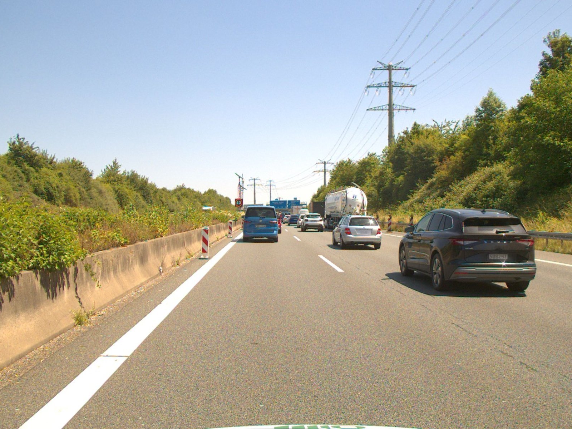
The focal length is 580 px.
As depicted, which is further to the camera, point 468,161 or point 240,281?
point 468,161

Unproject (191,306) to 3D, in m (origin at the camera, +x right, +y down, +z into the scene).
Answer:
(-1.54, 1.43, 9.43)

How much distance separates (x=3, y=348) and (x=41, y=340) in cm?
83

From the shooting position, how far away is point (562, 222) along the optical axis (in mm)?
28394

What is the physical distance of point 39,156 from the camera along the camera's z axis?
2789 inches

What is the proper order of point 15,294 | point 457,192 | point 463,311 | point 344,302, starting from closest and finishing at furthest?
1. point 15,294
2. point 463,311
3. point 344,302
4. point 457,192

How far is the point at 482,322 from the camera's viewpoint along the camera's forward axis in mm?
8105

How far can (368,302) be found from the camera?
391 inches

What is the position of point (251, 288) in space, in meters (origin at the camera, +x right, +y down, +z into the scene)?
(-0.68, 1.42, 11.60)

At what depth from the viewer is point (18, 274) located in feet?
19.3

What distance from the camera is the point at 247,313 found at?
28.7 feet

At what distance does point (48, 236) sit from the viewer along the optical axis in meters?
7.12

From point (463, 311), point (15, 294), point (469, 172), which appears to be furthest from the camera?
point (469, 172)

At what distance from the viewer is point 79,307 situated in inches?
316

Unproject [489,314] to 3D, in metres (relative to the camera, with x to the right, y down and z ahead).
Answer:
(3.11, 1.45, 8.80)

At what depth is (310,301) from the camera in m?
9.96

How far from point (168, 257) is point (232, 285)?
4292 mm

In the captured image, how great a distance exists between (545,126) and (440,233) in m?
28.4

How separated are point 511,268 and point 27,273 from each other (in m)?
7.93

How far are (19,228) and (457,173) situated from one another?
58793mm

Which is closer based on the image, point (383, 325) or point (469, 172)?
point (383, 325)

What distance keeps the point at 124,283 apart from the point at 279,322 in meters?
3.96
